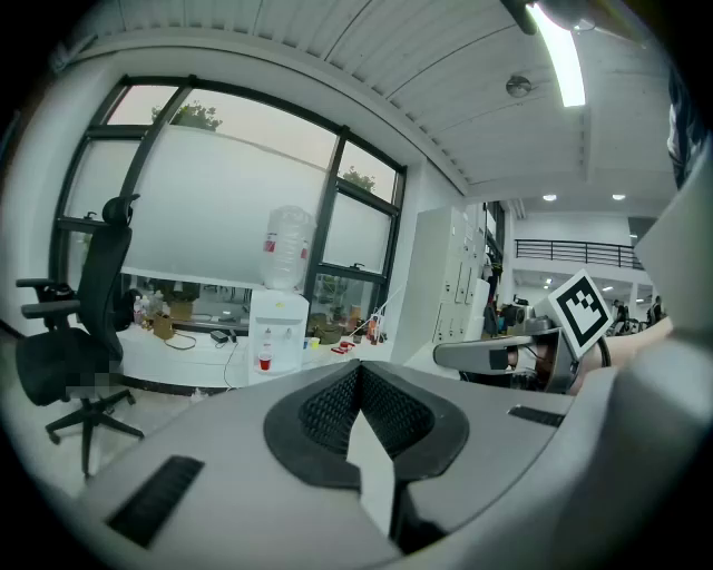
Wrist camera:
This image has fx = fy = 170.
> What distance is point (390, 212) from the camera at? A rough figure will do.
6 ft
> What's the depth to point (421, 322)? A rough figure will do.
5 ft
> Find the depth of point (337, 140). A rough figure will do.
5 ft
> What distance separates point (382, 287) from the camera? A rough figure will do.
7 ft
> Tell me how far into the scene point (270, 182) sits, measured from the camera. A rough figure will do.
4 ft
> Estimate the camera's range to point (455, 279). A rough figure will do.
5 ft
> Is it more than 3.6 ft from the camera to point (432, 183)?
yes
